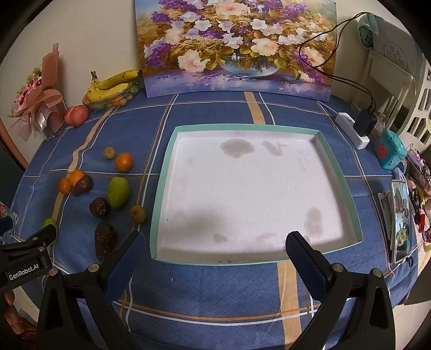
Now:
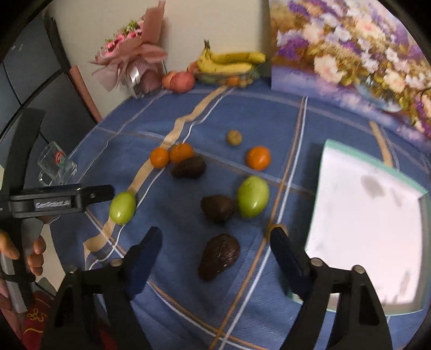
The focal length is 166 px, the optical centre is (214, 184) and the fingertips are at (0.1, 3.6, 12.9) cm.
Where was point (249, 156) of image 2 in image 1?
[116, 163]
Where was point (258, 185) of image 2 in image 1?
[117, 182]
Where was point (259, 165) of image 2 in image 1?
[124, 167]
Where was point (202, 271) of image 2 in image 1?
[98, 255]
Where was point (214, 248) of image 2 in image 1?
[96, 234]
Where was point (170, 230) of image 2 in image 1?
[78, 235]
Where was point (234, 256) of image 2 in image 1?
[110, 237]
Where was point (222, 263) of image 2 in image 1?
[103, 244]
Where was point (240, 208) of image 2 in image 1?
[110, 203]
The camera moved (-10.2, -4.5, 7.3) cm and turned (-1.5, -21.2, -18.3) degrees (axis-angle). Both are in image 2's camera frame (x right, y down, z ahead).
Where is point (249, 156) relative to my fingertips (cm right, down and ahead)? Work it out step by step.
Match in image 1: (116, 163)
Lens distortion: too large to triangulate
Estimated depth ≈ 23.1 cm
Right of the camera ≈ 5.0 cm
Down from the camera ≈ -4.1 cm
From the fingertips = (right, down, depth) - fingertips = (5.0, -4.1, 23.1) - (0.1, 3.6, 12.9) = (4.9, -7.7, 10.2) cm
Would the fingertips close on that exact spot? no
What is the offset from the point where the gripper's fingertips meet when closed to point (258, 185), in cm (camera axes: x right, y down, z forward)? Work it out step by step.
Match in image 1: (117, 182)
Lens distortion: too large to triangulate
Estimated depth ≈ 18.9 cm
Right of the camera = (x - centre x) × depth / focal length = (258 - 214) × 18.9 / 166 = 5.0 cm
Down from the camera = (y - centre y) × depth / focal length = (185 - 184) × 18.9 / 166 = 0.1 cm
From the fingertips = (right, down, depth) - fingertips = (5.0, 0.1, 18.9) - (0.1, 3.6, 12.9) = (4.9, -3.5, 6.0) cm
Would the fingertips close on that exact spot? no
